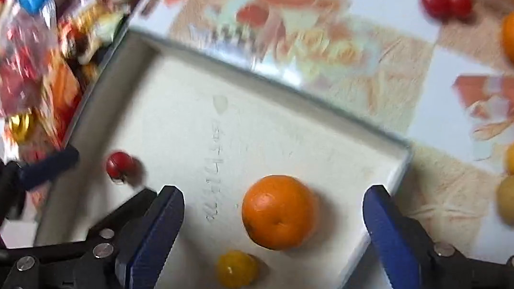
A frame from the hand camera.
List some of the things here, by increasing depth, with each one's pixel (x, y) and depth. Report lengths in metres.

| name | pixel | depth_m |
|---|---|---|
| orange fruit | [279, 212] | 0.130 |
| yellow cherry tomato | [235, 269] | 0.141 |
| red cherry tomato | [120, 166] | 0.181 |

